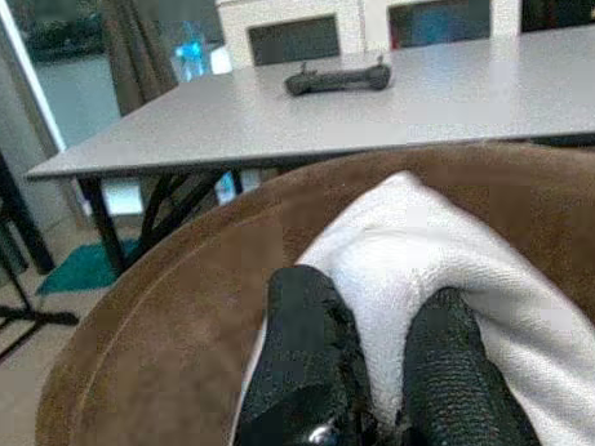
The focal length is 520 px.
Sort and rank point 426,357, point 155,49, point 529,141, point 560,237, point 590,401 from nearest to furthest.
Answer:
point 426,357, point 590,401, point 560,237, point 529,141, point 155,49

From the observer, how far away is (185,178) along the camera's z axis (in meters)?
1.065

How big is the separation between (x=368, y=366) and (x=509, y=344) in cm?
3.6

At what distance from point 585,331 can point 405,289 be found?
0.045 meters

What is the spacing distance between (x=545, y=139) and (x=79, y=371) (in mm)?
585

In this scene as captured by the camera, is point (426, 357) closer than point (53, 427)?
Yes

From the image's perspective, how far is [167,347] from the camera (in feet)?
1.868

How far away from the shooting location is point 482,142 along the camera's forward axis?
60.3 centimetres

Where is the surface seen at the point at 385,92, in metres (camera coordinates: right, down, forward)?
(0.154, -0.226, 0.905)

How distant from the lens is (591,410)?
88mm

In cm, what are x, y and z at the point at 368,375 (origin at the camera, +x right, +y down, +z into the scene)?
(0.9, 2.0, 6.6)

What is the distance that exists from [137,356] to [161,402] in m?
0.056

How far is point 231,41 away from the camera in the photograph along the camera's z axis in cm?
132.5

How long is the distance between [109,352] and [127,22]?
1.314m

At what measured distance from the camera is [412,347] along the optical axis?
66mm

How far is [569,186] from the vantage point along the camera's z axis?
19.88 inches

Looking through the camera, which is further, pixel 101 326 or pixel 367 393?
pixel 101 326

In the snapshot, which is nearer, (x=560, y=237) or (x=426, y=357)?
(x=426, y=357)

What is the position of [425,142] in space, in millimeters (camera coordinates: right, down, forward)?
(162, -101, 655)

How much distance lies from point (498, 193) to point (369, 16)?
0.818 metres

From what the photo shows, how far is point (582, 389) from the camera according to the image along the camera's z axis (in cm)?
8.9

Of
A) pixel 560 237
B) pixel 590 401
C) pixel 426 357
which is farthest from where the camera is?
pixel 560 237

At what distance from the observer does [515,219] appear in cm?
51.6
